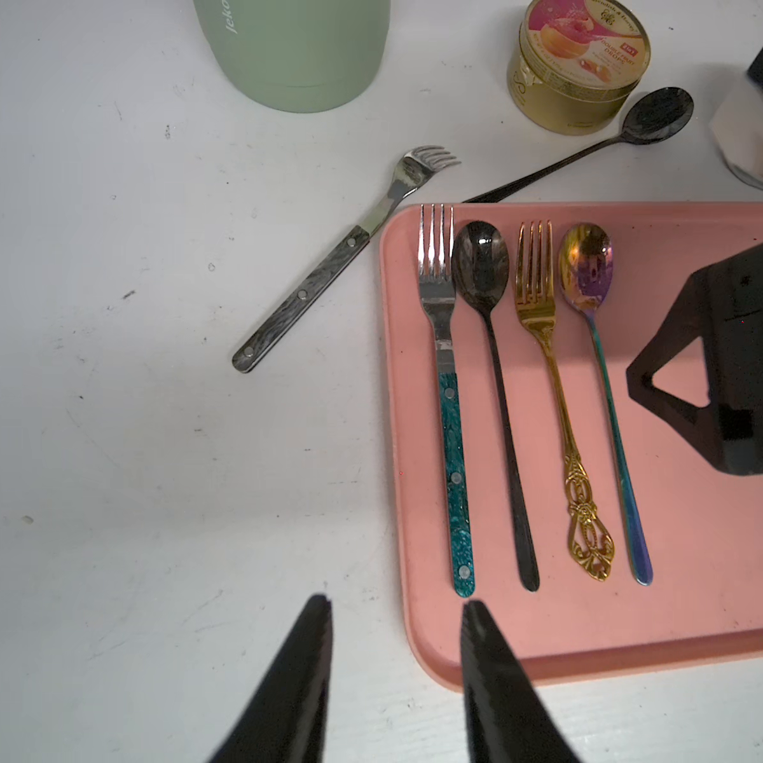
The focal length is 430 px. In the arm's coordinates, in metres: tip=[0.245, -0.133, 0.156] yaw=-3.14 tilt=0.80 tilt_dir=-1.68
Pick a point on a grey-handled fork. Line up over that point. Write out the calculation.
Grey-handled fork: at (320, 276)
Going straight down, the gripper lands at: (371, 563)
Gap right in the image ≈ -0.036 m
Gap up in the image ≈ 0.157 m
Image right, in the arm's axes = (cos(yaw), sin(yaw)) = (cos(-3.14), sin(-3.14)) = (-1.000, -0.002)
Image up, in the arm's axes = (-sin(yaw), cos(yaw)) = (0.002, -1.000)
Move = gap right × image right + gap up × image up = -0.036 × (-1.000, -0.002) + 0.157 × (0.002, -1.000) = (0.036, -0.157) m
New position = tip + move = (0.245, -0.133) + (0.036, -0.157) = (0.281, -0.290) m
Length of the move = √(0.036² + (-0.157)²) = 0.161 m
Lined up before moving (within 0.02 m)? 0.161 ≥ 0.02, so no
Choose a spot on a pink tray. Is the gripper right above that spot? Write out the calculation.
Pink tray: at (755, 595)
Going straight down, the gripper lands at: (371, 563)
Gap right in the image ≈ 0.221 m
Gap up in the image ≈ -0.017 m
Image right, in the arm's axes = (cos(yaw), sin(yaw)) = (cos(-3.14), sin(-3.14)) = (-1.000, -0.002)
Image up, in the arm's axes = (-sin(yaw), cos(yaw)) = (0.002, -1.000)
Move = gap right × image right + gap up × image up = 0.221 × (-1.000, -0.002) + (-0.017) × (0.002, -1.000) = (-0.221, 0.017) m
New position = tip + move = (0.245, -0.133) + (-0.221, 0.017) = (0.024, -0.116) m
Length of the move = √((-0.221)² + 0.017²) = 0.222 m
Lined up (within 0.02 m)? 0.222 ≥ 0.02, so no
